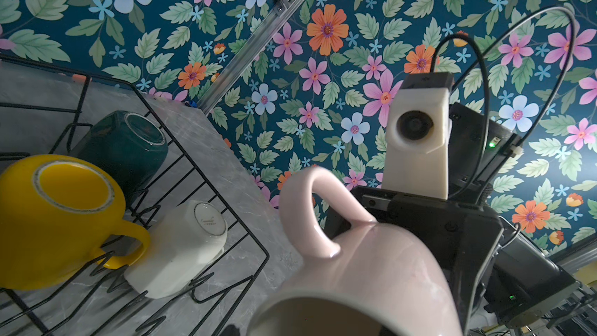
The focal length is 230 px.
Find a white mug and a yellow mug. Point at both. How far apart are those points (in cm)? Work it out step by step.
White mug: at (182, 248), depth ≈ 26.5 cm
Yellow mug: at (54, 215), depth ≈ 18.5 cm
Gap in the image plane ≈ 6.9 cm
Depth gap = 26.5 - 18.5 = 8.0 cm
Total distance = √(gap in the image plane² + depth gap²) = √(6.9² + 8.0²) = 10.6 cm
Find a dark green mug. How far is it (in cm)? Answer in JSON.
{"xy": [123, 147], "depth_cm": 26.4}
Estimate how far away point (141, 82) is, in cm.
56.1
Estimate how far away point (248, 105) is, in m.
0.790
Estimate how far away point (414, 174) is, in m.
0.176
